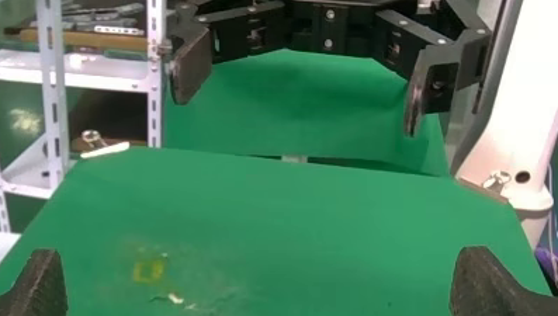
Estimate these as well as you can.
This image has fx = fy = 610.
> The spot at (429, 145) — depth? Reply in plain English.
Depth: 139 cm.
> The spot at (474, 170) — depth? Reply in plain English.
Depth: 209 cm.
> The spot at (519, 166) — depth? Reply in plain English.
Depth: 201 cm.
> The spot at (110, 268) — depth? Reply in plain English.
Depth: 64 cm.
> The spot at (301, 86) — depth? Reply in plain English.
Depth: 141 cm.
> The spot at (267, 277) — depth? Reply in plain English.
Depth: 66 cm.
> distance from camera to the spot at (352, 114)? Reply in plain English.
About 144 cm from the camera.
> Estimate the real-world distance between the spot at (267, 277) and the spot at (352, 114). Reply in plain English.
Looks like 84 cm.
